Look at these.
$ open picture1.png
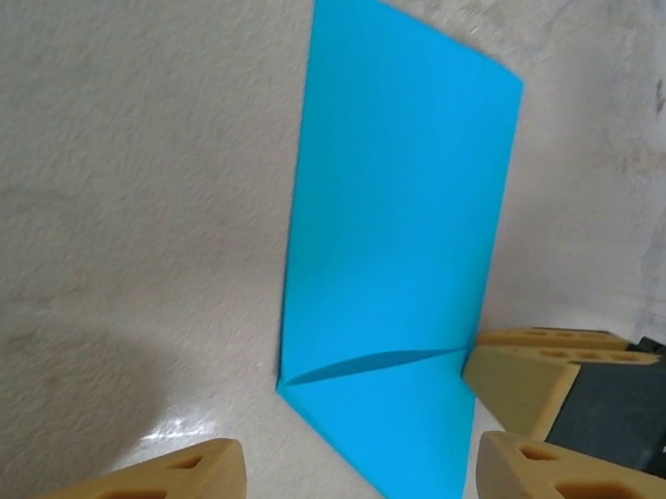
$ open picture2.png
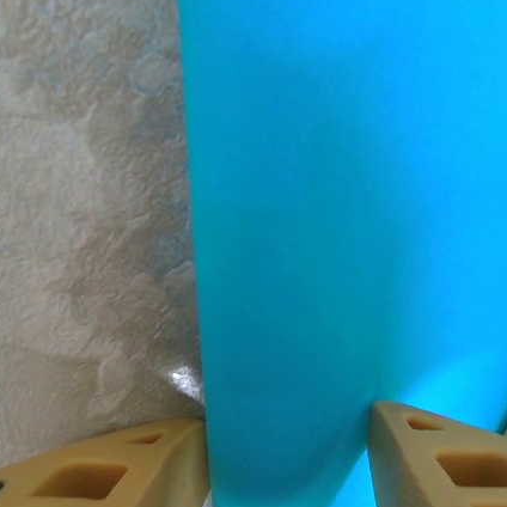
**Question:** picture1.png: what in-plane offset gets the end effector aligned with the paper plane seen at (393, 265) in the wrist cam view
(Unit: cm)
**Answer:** Right by 1.2 centimetres; up by 1.3 centimetres

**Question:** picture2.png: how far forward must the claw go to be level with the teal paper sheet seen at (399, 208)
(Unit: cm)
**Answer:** About 0.7 centimetres

